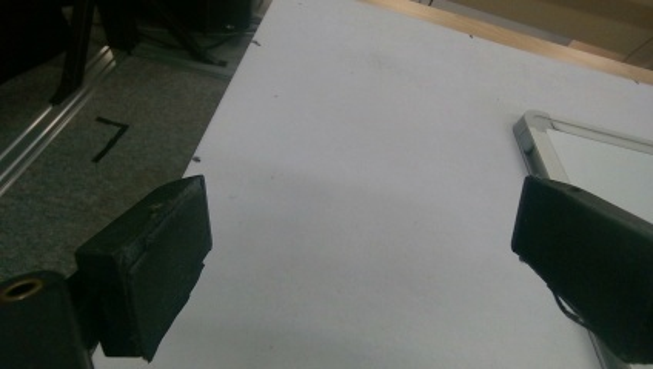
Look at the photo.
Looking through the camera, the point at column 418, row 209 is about 19 cm away.
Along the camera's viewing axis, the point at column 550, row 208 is 9 cm out.
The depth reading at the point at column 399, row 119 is 24 cm.
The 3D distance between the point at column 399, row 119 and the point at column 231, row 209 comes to 14 cm.
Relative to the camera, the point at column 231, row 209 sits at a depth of 16 cm.
